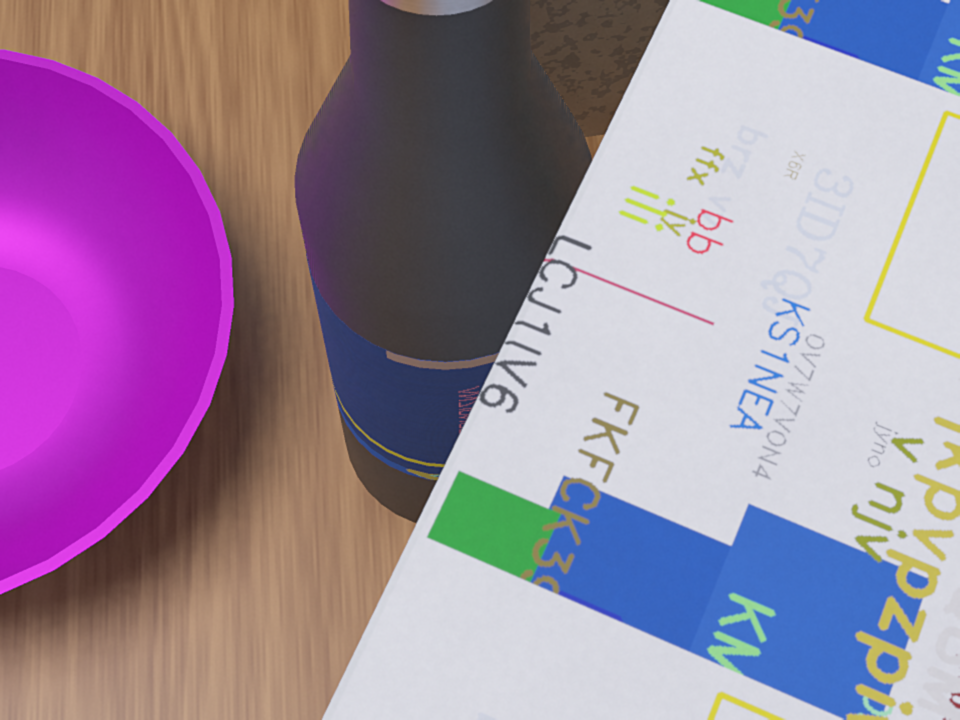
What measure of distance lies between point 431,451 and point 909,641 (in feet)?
0.799

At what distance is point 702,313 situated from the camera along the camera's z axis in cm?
15.3

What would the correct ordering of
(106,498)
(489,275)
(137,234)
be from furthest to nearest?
(137,234), (106,498), (489,275)

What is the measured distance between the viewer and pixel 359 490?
439mm

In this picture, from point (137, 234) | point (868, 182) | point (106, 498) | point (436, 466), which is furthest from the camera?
point (137, 234)

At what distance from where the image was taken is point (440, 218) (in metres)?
0.290

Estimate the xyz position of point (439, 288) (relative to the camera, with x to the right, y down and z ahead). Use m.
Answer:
(-0.008, -0.014, 0.303)

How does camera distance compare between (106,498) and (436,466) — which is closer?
(436,466)

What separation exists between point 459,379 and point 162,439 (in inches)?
4.49

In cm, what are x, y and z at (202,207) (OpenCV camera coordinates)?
(-7.4, -4.1, 42.6)

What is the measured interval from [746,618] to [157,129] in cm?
32.4

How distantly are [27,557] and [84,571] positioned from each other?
2.5 centimetres

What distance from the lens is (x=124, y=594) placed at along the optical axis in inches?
16.80

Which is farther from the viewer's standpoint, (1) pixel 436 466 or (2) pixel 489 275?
(1) pixel 436 466

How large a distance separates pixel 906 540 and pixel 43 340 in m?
0.348

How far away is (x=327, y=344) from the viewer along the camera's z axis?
365 mm

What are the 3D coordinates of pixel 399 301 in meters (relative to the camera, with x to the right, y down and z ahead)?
(-0.015, -0.011, 0.307)

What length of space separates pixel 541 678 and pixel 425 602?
0.012 metres

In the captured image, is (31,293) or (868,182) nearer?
(868,182)

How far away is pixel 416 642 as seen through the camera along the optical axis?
0.460 feet

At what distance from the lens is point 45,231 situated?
462 mm

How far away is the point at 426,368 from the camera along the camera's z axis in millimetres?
333

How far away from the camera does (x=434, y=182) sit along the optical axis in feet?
0.930
